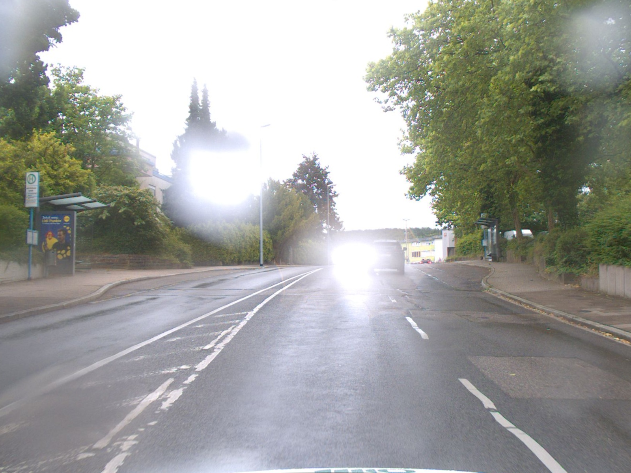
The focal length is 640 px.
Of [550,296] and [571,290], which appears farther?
[571,290]

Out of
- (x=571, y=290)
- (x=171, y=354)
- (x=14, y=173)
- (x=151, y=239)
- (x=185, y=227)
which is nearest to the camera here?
(x=171, y=354)

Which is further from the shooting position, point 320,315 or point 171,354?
point 320,315

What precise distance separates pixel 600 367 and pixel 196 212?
41.2 m

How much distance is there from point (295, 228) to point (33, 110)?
148 feet

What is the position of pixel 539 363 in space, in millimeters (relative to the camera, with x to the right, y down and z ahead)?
(2844, 1541, 8026)

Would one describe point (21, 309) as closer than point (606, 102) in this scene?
Yes

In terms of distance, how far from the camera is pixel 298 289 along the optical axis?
20052mm

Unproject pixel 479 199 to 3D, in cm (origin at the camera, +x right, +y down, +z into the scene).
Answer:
(1377, -300, 5320)

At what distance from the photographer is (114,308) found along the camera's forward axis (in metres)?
14.9

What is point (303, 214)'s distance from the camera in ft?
219

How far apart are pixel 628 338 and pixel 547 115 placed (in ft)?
49.1

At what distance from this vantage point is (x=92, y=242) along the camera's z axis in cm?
3394

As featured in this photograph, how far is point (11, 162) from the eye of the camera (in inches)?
1055

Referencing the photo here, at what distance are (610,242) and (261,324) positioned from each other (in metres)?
10.3

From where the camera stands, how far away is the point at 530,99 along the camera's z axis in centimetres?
2305

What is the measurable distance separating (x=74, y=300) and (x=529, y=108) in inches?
650

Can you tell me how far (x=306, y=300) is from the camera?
1652cm

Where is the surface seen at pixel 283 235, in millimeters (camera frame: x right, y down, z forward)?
(-3097, -61, 61463)

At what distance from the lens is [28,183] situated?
24.0 meters

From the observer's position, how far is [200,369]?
7.51 m

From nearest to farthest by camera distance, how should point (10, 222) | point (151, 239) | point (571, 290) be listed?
1. point (571, 290)
2. point (10, 222)
3. point (151, 239)

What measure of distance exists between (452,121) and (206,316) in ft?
55.5
